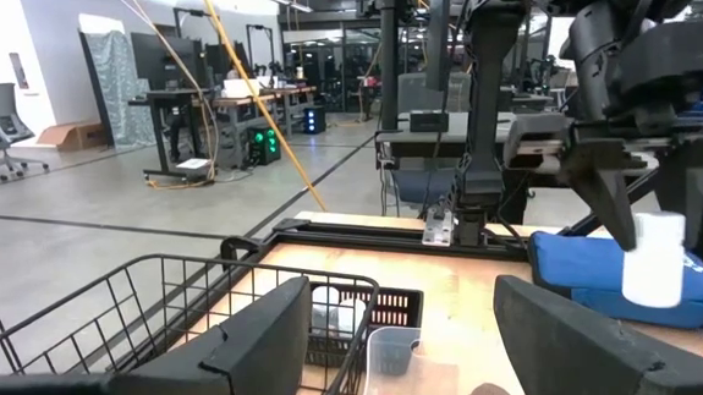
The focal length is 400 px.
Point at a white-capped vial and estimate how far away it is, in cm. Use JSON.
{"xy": [652, 259], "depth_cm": 26.4}
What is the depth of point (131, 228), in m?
2.98
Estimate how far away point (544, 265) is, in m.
0.56
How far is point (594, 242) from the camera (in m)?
0.61
